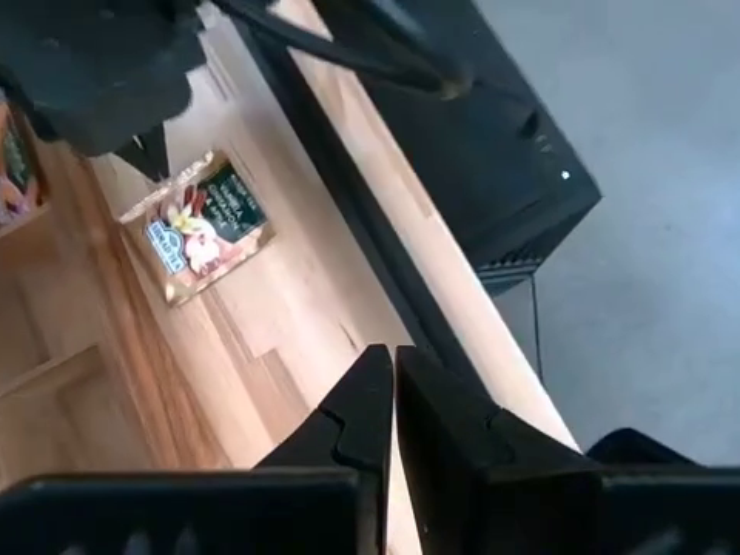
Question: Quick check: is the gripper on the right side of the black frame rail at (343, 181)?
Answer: yes

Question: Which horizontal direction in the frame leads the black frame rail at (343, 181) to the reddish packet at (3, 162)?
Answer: left

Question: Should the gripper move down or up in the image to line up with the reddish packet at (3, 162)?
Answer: up

